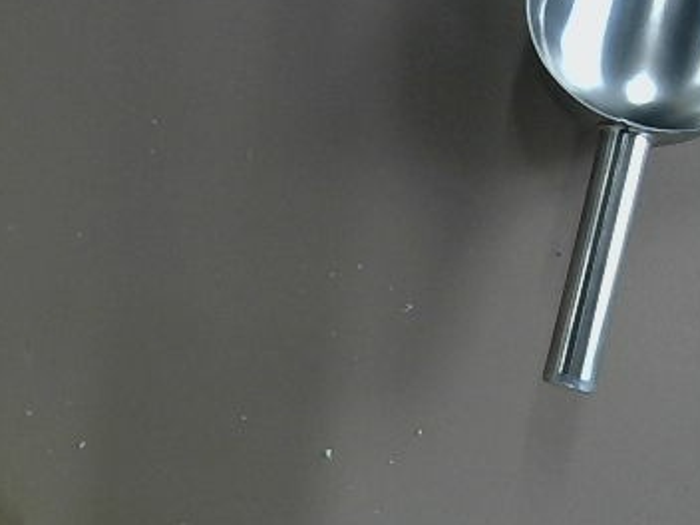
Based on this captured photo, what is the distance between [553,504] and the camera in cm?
36.1

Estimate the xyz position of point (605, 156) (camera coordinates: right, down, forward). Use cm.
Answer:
(9.1, -3.8, 31.9)

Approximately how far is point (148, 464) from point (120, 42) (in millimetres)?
169

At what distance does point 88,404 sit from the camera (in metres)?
0.377

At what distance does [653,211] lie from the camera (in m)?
0.361

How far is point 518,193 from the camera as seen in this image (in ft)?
1.201

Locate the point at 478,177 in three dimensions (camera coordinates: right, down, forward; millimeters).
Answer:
(52, -34, 367)

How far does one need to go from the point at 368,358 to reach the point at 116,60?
15.8 cm

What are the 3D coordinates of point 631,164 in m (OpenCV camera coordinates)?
(0.099, -0.035, 0.316)

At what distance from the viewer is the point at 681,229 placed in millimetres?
360

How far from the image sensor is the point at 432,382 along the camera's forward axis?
367 millimetres

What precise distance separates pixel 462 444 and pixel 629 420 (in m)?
0.067

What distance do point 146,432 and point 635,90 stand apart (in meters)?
0.233

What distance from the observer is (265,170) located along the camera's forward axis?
0.374m

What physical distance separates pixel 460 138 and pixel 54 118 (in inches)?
6.43

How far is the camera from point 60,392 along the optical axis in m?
0.379

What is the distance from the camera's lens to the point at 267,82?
37.5 cm

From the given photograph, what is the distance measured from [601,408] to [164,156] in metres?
0.202
